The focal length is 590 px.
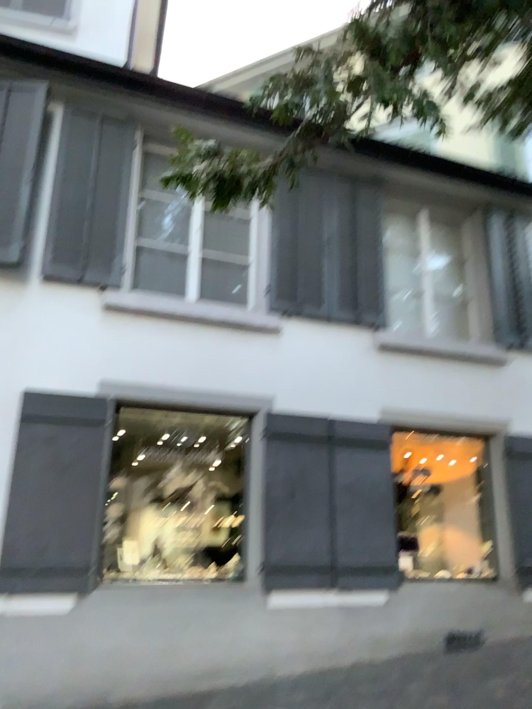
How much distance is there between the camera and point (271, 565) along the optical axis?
4.75 meters

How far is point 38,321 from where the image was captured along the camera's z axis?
15.2ft

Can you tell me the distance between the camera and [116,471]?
4555 mm

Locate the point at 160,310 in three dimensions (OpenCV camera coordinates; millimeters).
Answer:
(-870, -307, 4938)

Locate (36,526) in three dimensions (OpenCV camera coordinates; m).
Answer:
(-1.63, 1.28, 4.22)

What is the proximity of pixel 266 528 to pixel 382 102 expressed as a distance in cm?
442

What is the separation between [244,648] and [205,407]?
1873mm

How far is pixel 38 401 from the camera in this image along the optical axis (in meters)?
4.45

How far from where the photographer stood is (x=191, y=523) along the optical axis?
15.3 ft

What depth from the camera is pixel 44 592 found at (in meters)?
4.12

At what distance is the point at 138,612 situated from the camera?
4.38 m

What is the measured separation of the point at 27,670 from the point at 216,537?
156 cm

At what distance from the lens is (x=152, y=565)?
14.7ft

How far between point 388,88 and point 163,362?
14.1 feet

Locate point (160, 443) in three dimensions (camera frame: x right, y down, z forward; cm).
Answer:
(-84, 78, 478)

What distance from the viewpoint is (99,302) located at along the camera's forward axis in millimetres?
4848
